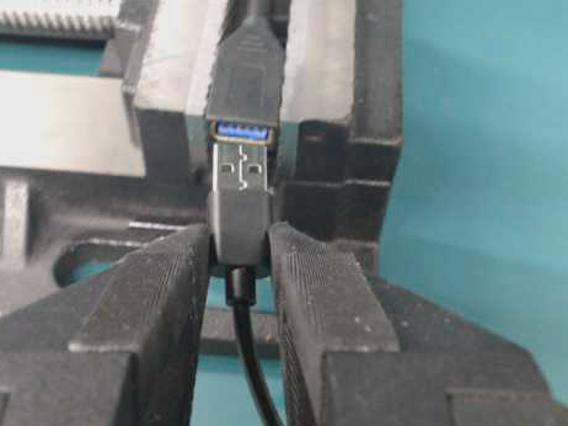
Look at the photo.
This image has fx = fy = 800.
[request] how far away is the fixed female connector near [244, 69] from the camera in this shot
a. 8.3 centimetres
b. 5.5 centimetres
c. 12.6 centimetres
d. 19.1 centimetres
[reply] d.
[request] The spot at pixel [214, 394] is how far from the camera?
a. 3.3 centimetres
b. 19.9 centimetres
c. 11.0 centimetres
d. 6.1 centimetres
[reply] b.
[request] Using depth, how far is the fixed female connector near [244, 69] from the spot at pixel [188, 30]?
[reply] 1.9 centimetres
